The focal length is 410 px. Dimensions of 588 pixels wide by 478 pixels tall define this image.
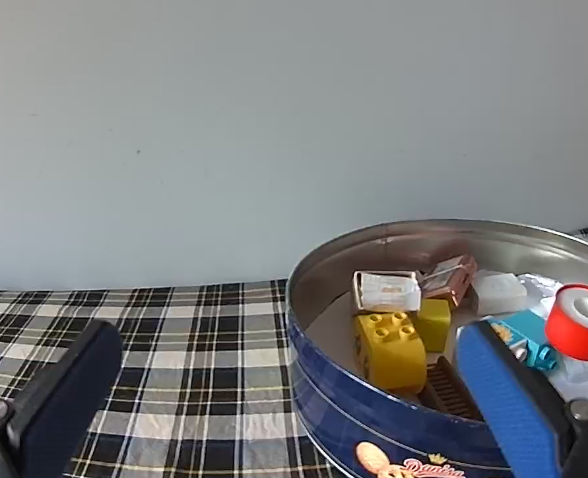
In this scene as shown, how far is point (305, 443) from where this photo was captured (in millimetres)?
212

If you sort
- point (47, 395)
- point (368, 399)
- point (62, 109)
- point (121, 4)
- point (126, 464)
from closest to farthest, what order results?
point (47, 395) < point (368, 399) < point (126, 464) < point (121, 4) < point (62, 109)

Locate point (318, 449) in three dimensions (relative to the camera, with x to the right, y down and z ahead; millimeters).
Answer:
(14, 118, 205)

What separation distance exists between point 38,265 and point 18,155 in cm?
12.3

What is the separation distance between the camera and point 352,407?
0.169 metres

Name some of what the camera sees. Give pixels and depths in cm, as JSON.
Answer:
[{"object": "turquoise brick", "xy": [524, 336], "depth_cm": 22.5}, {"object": "plaid tablecloth", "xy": [181, 352], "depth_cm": 29.7}, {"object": "brown comb", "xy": [451, 391], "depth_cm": 21.1}, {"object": "red tape roll", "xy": [585, 321], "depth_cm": 19.4}, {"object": "round blue cookie tin", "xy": [431, 450], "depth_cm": 14.2}]

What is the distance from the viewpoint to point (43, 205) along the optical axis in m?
0.371

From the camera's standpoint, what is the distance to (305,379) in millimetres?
205

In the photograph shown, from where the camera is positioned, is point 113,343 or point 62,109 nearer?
point 113,343

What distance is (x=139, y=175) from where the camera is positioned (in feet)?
1.231

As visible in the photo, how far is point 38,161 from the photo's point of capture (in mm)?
357

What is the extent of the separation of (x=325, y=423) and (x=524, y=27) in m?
0.449

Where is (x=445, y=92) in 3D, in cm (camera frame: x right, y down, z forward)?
(15.9, -15.1, 38.0)

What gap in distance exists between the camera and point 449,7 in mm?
348

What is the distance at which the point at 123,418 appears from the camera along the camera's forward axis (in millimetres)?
226

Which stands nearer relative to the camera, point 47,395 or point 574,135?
point 47,395

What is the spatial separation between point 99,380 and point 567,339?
243mm

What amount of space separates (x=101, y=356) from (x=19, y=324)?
32.2 cm
